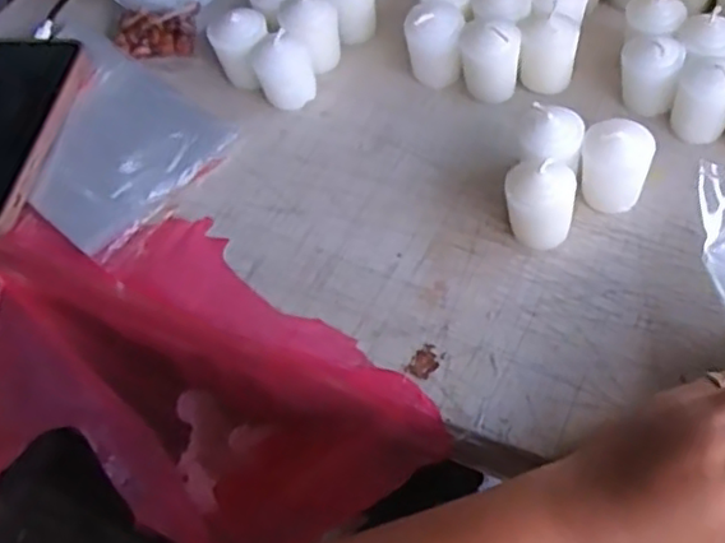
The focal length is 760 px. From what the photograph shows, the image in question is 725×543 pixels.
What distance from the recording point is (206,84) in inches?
20.95

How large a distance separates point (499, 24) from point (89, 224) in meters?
0.277

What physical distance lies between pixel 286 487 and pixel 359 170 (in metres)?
0.196

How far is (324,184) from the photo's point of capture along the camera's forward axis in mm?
475

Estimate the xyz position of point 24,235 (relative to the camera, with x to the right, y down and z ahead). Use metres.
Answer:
(-0.200, -0.022, 0.491)

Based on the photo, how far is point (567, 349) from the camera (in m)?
0.388

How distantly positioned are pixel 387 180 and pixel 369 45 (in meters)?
0.131

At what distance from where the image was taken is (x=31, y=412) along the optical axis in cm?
50.2

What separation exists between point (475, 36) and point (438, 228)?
0.413 feet

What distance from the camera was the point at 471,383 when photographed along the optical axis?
0.389 metres

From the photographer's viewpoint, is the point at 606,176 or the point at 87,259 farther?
the point at 87,259

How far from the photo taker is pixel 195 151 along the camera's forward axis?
49.3 centimetres

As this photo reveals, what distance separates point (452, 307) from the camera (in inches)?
16.26

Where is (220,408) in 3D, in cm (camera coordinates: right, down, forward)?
(-10.5, 10.4, 60.0)

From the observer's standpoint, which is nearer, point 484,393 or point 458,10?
point 484,393

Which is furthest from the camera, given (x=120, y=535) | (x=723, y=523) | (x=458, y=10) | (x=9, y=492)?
(x=120, y=535)

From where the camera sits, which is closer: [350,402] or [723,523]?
[723,523]

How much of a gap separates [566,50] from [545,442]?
0.252 metres

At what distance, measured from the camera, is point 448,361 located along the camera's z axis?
396mm

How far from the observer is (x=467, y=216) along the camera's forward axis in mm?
445

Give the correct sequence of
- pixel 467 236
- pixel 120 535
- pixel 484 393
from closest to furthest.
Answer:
pixel 484 393 < pixel 467 236 < pixel 120 535

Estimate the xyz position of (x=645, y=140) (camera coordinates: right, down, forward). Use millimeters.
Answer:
(156, -72, 399)

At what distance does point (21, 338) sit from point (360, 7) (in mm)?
311
